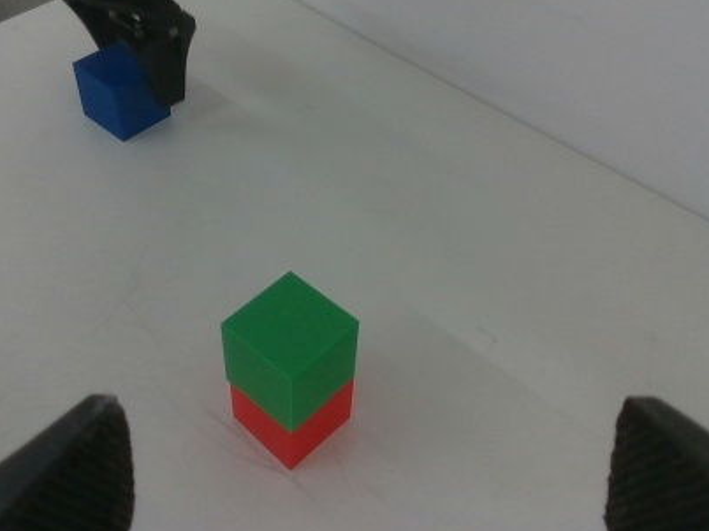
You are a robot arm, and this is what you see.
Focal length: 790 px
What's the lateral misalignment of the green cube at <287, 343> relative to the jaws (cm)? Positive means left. +3.1
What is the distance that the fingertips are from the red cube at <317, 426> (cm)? 34.4
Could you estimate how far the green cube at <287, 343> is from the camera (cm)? 39.8
